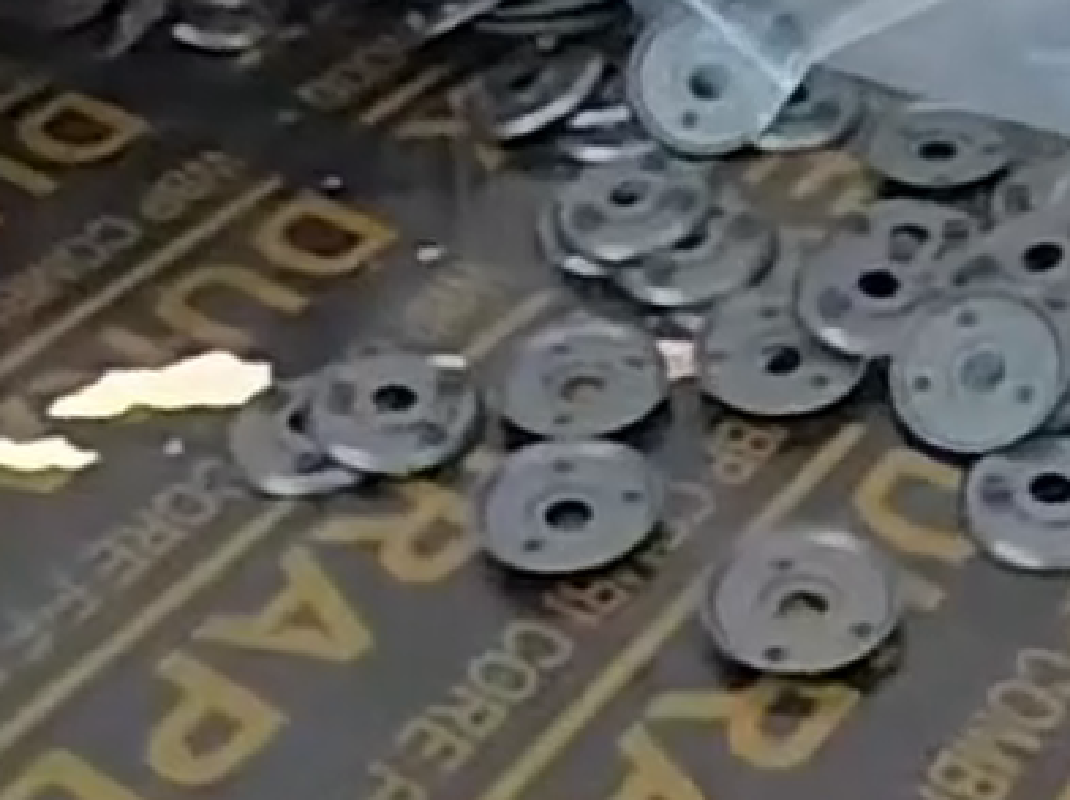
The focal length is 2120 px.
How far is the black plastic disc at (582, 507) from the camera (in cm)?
48.9
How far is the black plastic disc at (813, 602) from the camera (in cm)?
46.3
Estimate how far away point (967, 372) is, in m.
0.512
